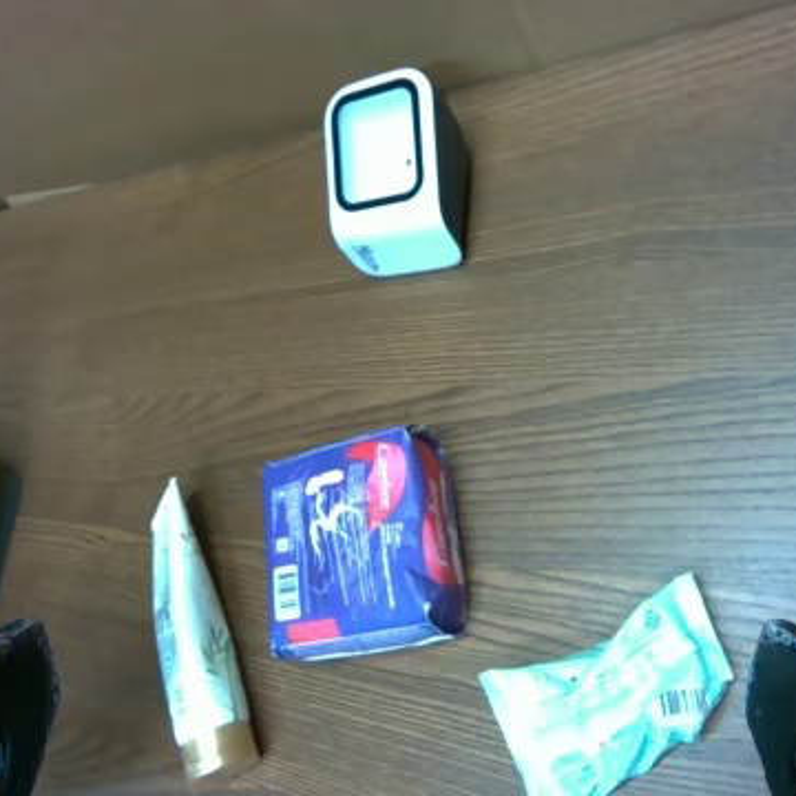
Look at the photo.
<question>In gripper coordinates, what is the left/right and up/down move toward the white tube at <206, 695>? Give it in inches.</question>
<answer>5.1 to the left; 12.3 down</answer>
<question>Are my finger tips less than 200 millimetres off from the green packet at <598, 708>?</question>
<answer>no</answer>
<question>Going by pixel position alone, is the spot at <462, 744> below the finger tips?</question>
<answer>yes</answer>
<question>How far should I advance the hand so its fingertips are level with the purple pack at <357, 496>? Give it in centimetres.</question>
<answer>30.6</answer>
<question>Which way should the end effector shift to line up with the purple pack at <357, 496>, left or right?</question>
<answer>left</answer>
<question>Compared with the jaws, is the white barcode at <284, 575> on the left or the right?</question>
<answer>left</answer>
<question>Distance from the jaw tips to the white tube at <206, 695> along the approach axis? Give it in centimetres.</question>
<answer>28.0</answer>
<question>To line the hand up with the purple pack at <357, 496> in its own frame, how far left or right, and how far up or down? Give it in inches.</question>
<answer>1.1 to the left; 6.7 down</answer>
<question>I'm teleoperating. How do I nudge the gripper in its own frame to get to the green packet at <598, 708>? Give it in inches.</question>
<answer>4.1 to the right; 9.2 down; 7.9 forward</answer>
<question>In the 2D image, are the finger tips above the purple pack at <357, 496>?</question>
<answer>no</answer>
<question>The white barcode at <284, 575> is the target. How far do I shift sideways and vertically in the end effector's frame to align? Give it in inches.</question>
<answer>3.0 to the left; 8.9 down</answer>
